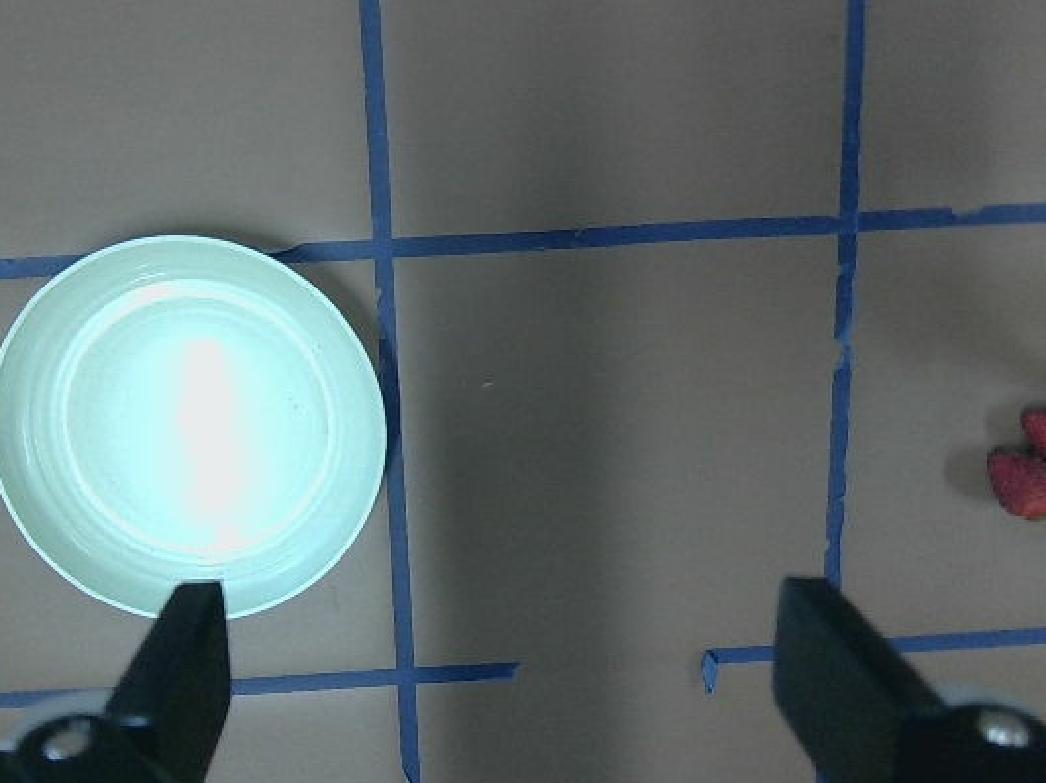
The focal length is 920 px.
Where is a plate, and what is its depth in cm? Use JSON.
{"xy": [185, 407], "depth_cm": 47.3}
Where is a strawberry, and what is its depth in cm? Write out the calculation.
Location: (1017, 475)
Edge pixels: (1016, 454), (1016, 515)
Span in pixels = 515 - 454 = 61 px
Physical span ~ 3.2 cm
Depth = focal length * physical span / span in pixels = 920 * 3.2 / 61 = 48.3 cm
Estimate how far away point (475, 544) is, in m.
0.50
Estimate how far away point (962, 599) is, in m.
0.52
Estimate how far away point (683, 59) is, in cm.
45.2
